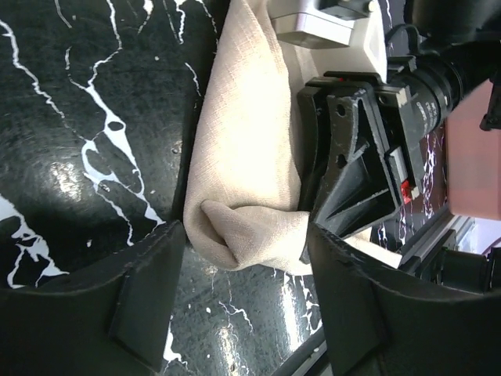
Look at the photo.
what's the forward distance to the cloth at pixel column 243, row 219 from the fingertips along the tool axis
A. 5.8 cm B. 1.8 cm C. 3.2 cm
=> B
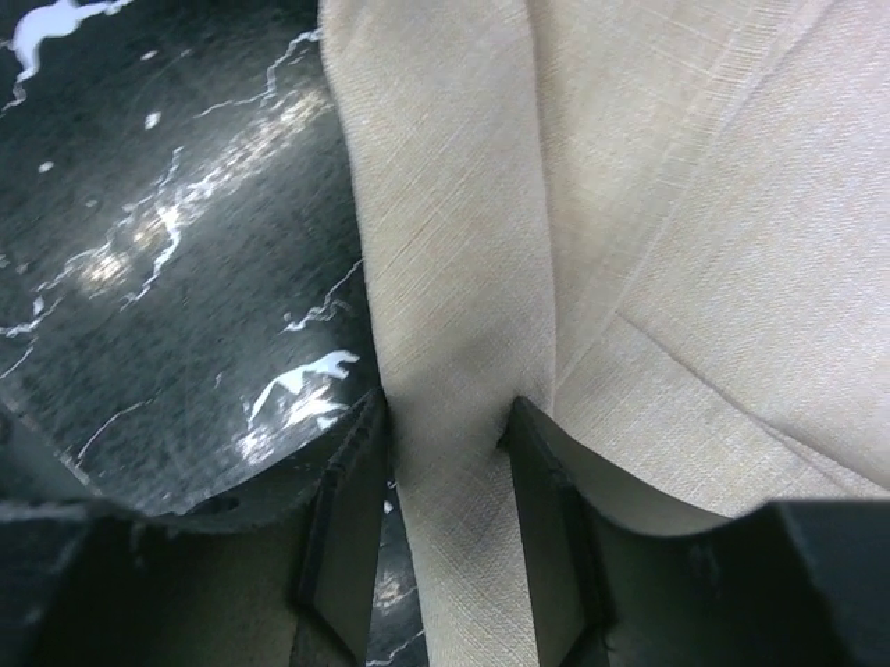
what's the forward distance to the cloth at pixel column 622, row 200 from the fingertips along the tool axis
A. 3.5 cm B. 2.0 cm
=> A
